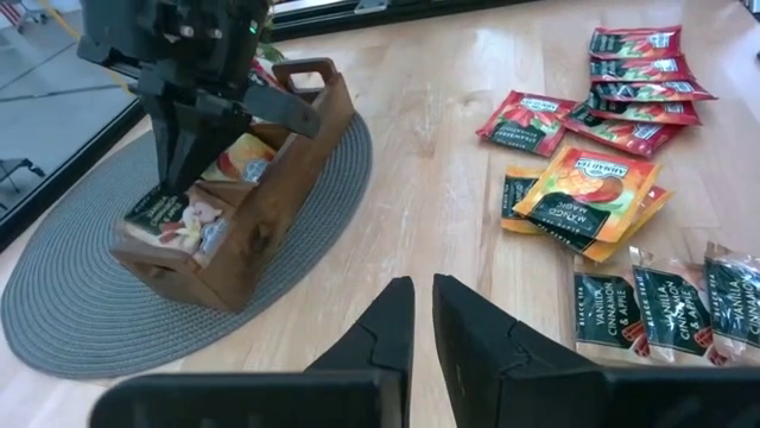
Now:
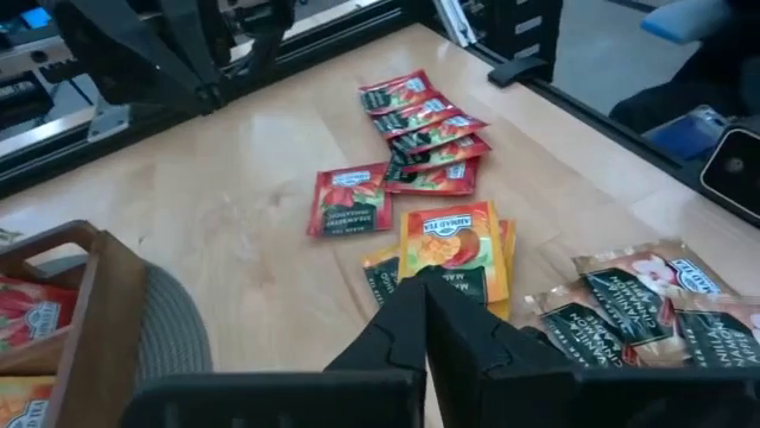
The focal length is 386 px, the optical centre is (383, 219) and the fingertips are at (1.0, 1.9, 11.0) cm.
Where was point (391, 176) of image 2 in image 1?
[576, 115]
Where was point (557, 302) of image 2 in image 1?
[662, 267]
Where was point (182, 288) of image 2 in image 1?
[369, 136]
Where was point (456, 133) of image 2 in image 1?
[670, 97]
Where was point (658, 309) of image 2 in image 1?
out of view
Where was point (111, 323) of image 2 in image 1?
[319, 135]
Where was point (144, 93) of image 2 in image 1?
out of view
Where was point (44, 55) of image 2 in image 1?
out of view
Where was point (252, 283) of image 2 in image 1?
[417, 153]
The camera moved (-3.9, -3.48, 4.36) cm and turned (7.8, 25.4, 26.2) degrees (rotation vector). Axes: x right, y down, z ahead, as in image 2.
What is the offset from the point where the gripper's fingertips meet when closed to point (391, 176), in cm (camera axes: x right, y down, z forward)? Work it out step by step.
Match in image 1: (576, 115)
Lens distortion: small
Corrected for the turn = (576, 115) rotated by (-7.8, -25.4, -26.2) degrees = (348, 146)
Disparity in x = 348 - 391 = -43 px
Pixels from centre = 348 - 383 = -35 px
Depth = (focal length * move right - pixels from centre * move ahead) / disparity = (386 * (-3.9) - (-35) * 4.36) / (-43) = (-1505.4 - (-152.6)) / (-43) = -1352.8 / (-43) = 31.5 cm
Right of the camera = (x - centre x) * depth / focal length = (391 - 383) * 31.5 / 386 = 0.7 cm
Down from the camera = (y - centre y) * depth / focal length = (176 - 219) * 31.5 / 386 = -3.5 cm
From the fingertips = (right, down, depth) - fingertips = (0.7, -3.5, 31.5) - (1.0, 1.9, 11.0) = (-0.3, -5.4, 20.5) cm
Would the fingertips close on that exact spot? no
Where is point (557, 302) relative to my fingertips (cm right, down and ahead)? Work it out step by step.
Match in image 1: (662, 267)
Lens distortion: small
Corrected for the turn = (662, 267) rotated by (-7.8, -25.4, -26.2) degrees = (464, 234)
Disparity in x = 464 - 557 = -93 px
Pixels from centre = 464 - 383 = 81 px
Depth = (focal length * move right - pixels from centre * move ahead) / disparity = (386 * (-3.9) - 81 * 4.36) / (-93) = (-1505.4 - 353.16) / (-93) = -1858.56 / (-93) = 20.0 cm
Right of the camera = (x - centre x) * depth / focal length = (557 - 383) * 20.0 / 386 = 9.0 cm
Down from the camera = (y - centre y) * depth / focal length = (302 - 219) * 20.0 / 386 = 4.3 cm
From the fingertips = (right, down, depth) - fingertips = (9.0, 4.3, 20.0) - (1.0, 1.9, 11.0) = (8.0, 2.4, 9.0) cm
Would the fingertips close on that exact spot? no
